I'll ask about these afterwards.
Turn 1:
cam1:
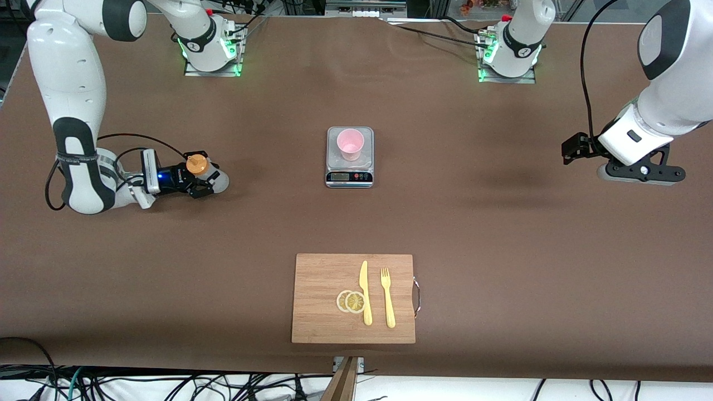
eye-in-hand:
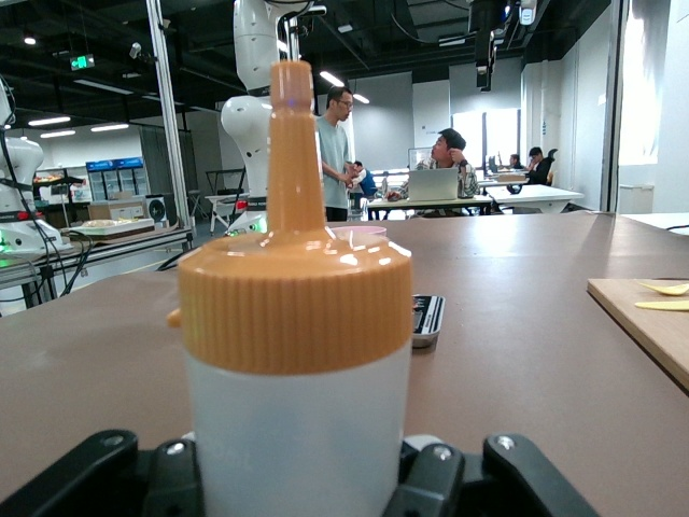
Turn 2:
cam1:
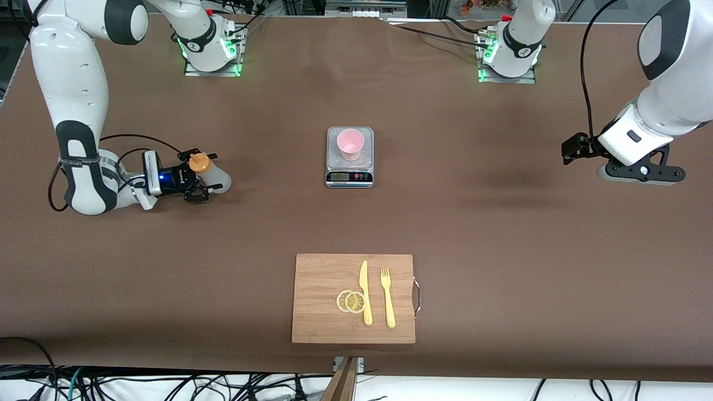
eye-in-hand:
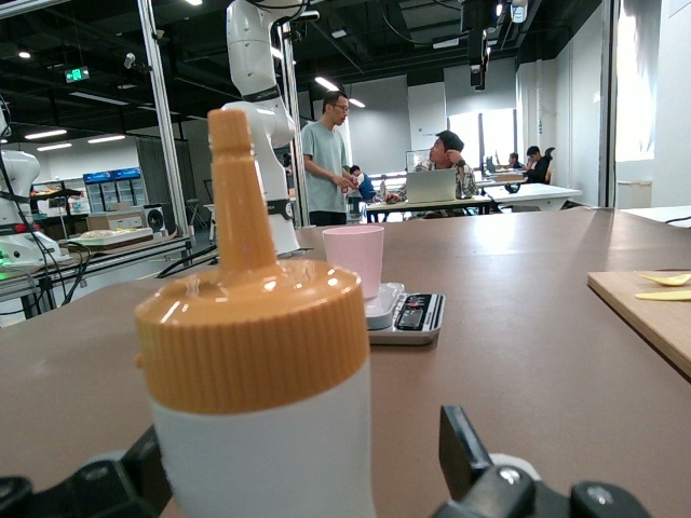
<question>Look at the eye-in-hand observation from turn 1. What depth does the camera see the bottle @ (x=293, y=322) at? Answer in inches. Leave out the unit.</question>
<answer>2.9</answer>
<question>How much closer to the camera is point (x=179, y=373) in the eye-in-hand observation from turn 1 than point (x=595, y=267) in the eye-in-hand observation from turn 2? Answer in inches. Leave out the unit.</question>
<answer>11.2</answer>
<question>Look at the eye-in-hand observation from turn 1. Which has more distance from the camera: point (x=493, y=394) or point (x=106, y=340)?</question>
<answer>point (x=106, y=340)</answer>
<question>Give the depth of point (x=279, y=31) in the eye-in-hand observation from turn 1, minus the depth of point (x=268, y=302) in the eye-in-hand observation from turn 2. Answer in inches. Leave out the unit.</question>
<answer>42.0</answer>
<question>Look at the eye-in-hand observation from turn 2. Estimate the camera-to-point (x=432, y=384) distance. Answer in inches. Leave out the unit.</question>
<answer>14.4</answer>
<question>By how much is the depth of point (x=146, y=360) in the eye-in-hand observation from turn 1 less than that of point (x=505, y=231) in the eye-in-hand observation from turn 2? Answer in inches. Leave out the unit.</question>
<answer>28.2</answer>
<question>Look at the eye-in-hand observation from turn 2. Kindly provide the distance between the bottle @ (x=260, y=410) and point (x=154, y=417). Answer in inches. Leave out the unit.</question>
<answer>1.1</answer>
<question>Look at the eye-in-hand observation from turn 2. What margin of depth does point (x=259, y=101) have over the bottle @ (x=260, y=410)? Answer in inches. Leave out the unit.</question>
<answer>39.8</answer>
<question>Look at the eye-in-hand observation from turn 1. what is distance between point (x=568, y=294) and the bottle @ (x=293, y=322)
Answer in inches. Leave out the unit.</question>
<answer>24.6</answer>
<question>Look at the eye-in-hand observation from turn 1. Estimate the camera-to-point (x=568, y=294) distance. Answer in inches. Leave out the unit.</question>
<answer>23.7</answer>
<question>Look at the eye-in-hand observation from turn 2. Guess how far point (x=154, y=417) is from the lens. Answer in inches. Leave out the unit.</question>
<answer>3.5</answer>
